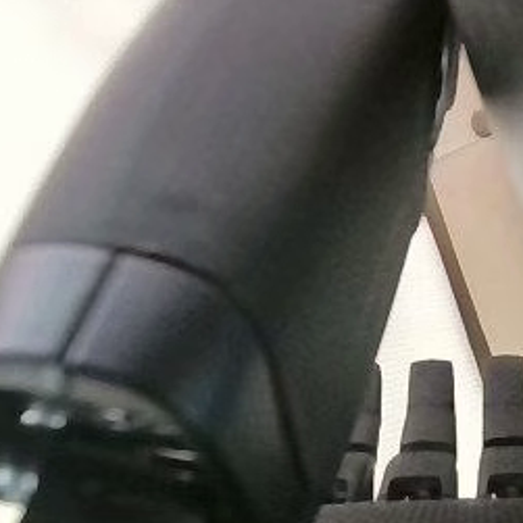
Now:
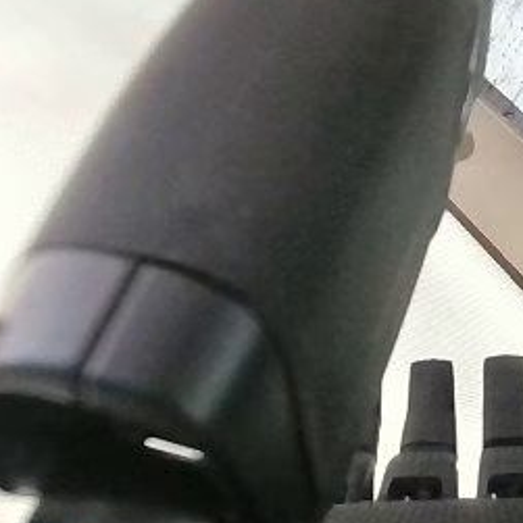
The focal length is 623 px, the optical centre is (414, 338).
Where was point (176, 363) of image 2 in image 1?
on the gripper
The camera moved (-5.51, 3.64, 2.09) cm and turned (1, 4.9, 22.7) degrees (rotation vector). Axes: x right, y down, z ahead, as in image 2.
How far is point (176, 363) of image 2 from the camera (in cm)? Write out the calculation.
Same point in image 1: it moves with the camera, so can't triangulate
Depth ≈ 5.1 cm
